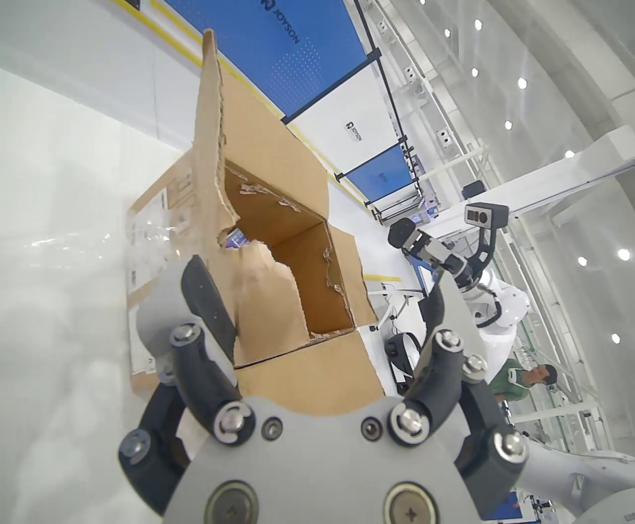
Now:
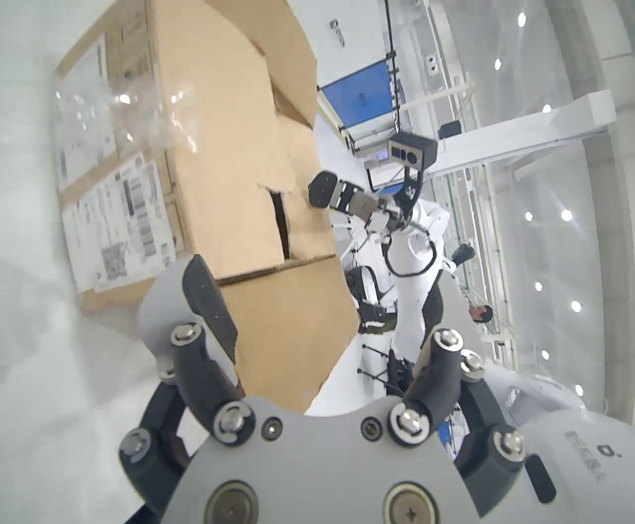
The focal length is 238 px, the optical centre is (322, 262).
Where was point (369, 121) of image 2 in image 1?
[392, 194]
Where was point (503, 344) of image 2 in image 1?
[589, 414]
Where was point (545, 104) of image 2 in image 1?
[567, 151]
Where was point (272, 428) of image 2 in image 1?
on the gripper
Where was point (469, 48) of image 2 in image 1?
[476, 118]
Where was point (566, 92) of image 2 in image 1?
[584, 135]
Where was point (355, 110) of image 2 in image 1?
[378, 187]
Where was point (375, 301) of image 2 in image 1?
hidden
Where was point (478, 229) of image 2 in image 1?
[529, 282]
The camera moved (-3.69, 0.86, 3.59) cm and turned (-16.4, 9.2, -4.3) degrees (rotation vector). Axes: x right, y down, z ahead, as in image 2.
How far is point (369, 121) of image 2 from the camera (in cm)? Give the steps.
Match in image 1: (392, 194)
Lens distortion: small
With the camera's turn undone = (392, 194) rotated by (16.4, -9.2, 4.3) degrees = (366, 121)
Disparity in x = 366 − 369 = -3 px, too small to triangulate
Depth ≈ 413.3 cm
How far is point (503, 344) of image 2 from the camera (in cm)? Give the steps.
Match in image 1: (589, 414)
Lens distortion: too large to triangulate
Depth ≈ 645.1 cm
